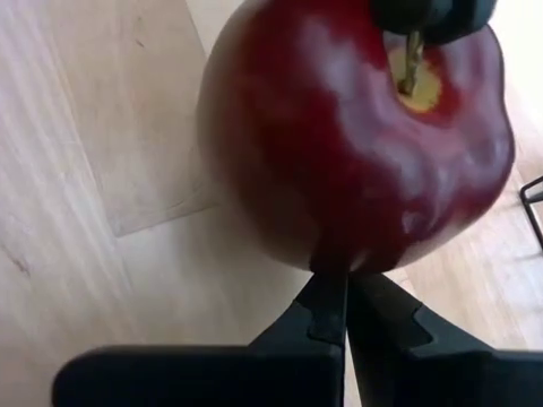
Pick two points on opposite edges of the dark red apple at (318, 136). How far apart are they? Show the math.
Physical span ≈ 6.8 cm
Opposite edges: (199, 136), (511, 136)
Apparent span = 511 - 199 = 312 px
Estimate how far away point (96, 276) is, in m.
0.104
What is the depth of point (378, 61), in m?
0.064
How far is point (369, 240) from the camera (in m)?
0.072
